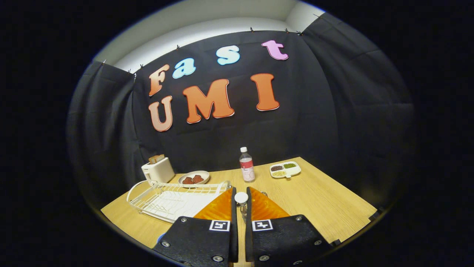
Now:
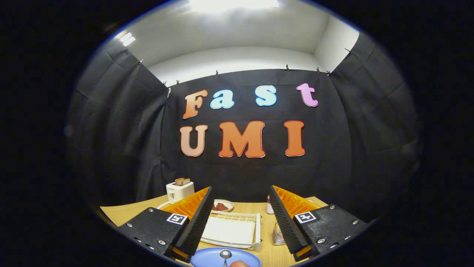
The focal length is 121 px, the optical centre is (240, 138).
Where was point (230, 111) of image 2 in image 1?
[192, 76]
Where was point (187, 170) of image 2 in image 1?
[163, 146]
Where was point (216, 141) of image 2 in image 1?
[182, 108]
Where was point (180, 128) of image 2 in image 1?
[148, 106]
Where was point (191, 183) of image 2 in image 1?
[165, 158]
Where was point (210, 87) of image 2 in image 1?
[172, 60]
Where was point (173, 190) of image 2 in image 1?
[147, 170]
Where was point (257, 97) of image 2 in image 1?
[218, 57]
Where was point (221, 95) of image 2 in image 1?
[182, 64]
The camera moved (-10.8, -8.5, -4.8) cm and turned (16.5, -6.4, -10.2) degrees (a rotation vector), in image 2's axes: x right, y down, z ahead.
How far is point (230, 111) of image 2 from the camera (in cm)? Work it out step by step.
In image 1: (192, 76)
Lens distortion: too large to triangulate
Depth by eye ~ 94.4 cm
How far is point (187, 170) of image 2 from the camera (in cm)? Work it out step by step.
In image 1: (163, 146)
Lens distortion: too large to triangulate
Depth by eye ~ 89.9 cm
